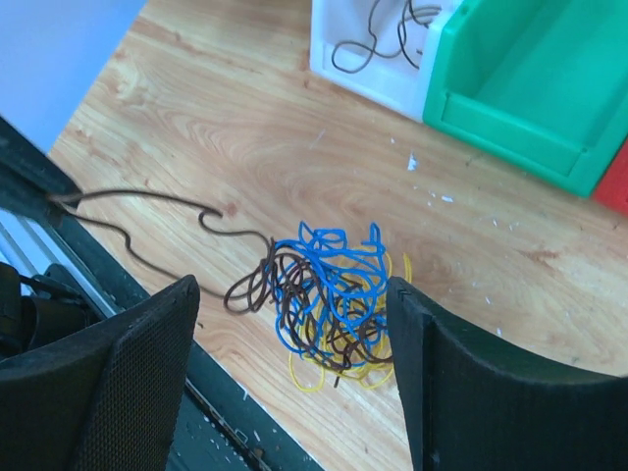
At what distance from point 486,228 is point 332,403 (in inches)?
6.58

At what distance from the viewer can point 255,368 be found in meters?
0.342

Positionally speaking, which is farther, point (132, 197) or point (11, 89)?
point (11, 89)

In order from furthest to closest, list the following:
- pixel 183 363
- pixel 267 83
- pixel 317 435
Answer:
pixel 267 83
pixel 317 435
pixel 183 363

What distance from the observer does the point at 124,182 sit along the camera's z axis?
1.598 ft

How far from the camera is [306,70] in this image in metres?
0.415

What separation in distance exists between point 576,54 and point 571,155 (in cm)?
10.9

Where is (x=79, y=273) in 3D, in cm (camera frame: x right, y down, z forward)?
(-26.7, 4.3, 47.6)

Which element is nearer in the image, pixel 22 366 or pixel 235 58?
pixel 22 366

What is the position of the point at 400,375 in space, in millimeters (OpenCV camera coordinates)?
(25, 41, 123)

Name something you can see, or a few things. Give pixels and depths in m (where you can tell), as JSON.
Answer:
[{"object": "white bin", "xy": [359, 75], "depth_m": 0.337}, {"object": "brown cable", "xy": [158, 194]}]

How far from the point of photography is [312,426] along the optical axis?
308 millimetres

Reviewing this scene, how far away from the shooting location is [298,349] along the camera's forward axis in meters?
0.324

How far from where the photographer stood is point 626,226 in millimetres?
260

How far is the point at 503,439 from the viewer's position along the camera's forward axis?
0.061 meters

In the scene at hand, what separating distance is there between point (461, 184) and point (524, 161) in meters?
0.053

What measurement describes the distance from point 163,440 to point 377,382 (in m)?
0.209

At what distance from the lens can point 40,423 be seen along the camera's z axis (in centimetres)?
6.0
